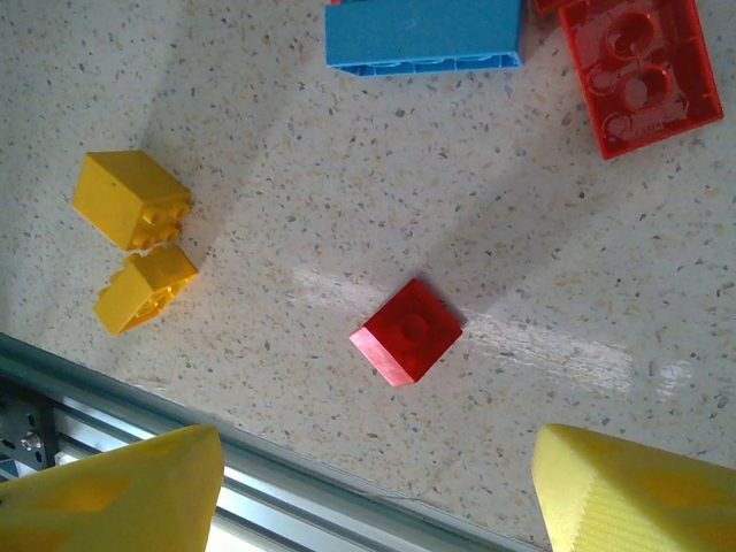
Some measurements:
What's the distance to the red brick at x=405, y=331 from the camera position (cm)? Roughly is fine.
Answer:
19 centimetres
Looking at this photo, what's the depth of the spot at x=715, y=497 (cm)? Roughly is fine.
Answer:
6 centimetres
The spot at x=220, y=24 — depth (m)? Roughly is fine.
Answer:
0.20 metres
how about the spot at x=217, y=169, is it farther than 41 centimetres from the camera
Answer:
No
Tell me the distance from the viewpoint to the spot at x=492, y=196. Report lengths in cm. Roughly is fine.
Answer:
18 centimetres
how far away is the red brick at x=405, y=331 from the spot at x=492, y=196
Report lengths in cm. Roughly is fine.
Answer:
6 centimetres
